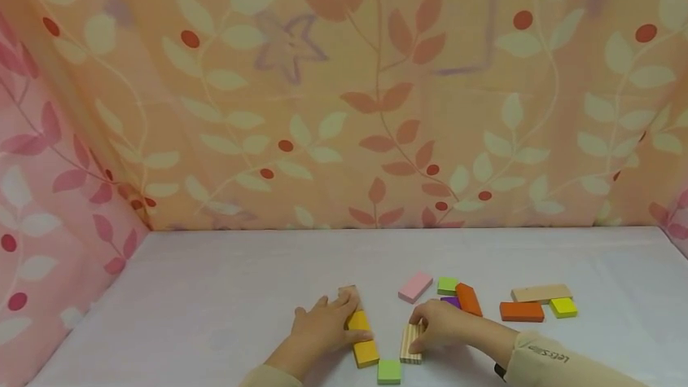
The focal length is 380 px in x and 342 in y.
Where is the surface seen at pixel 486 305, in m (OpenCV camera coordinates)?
(0.221, 0.193, 0.557)

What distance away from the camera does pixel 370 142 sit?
642mm

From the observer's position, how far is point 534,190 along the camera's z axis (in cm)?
65.2

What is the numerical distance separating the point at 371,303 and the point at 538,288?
0.272 m

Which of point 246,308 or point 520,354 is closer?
point 520,354

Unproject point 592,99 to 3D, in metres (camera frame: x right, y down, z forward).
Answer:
(0.372, -0.159, 0.539)

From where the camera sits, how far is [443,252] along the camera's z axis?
67.2 centimetres

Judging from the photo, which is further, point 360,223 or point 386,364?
point 360,223

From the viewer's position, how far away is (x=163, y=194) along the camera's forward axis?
0.738 metres

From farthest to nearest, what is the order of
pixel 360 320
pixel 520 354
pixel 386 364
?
pixel 360 320 > pixel 386 364 > pixel 520 354

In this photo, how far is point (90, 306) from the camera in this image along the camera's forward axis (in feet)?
2.144

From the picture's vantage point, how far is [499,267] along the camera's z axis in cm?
62.0

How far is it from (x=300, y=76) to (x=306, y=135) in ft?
0.338

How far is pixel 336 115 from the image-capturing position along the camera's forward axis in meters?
0.618

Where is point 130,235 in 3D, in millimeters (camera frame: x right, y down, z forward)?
(-390, 88, 763)

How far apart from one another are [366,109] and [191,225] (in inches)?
17.33

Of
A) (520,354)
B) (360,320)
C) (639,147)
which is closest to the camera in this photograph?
(520,354)

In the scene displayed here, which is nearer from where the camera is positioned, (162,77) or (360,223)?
(162,77)

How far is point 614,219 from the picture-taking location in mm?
690

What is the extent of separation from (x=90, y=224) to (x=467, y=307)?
0.610 metres

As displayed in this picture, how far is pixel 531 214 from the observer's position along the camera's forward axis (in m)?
0.694

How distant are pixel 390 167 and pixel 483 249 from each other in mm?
239

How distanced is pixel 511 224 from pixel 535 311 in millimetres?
228
